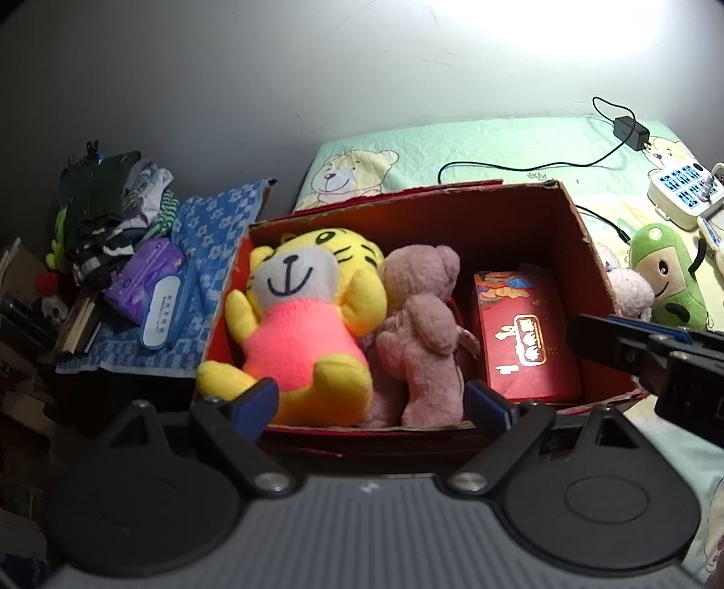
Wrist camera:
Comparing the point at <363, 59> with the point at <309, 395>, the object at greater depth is the point at <363, 59>.
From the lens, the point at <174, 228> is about 62.6 centimetres away.
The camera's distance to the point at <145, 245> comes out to 53.5 centimetres.
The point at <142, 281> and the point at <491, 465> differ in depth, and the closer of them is the point at <491, 465>.
